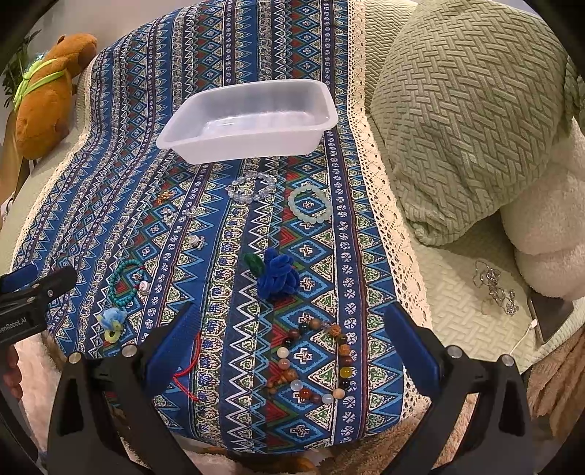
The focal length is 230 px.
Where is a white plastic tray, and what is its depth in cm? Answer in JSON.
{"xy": [283, 116], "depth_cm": 40.6}
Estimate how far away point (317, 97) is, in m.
0.357
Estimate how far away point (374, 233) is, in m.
0.247
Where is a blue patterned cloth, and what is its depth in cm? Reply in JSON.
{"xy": [124, 198], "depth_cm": 32.3}
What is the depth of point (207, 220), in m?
0.276
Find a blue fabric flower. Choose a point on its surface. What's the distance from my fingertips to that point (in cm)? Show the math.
Where the fingertips would meet: pixel (292, 304), depth: about 12.9 cm
Blue fabric flower: pixel (279, 279), depth: about 18.8 cm
Ahead = object depth - fingertip depth = 18.8 - 12.9 = 5.9 cm
Right of the fingertips: about -1.1 cm
Down from the fingertips: about -0.5 cm
Straight-line distance = sqrt(ahead^2 + right^2 + down^2) = sqrt(5.9^2 + (-1.1)^2 + (-0.5)^2) = 6.0 cm
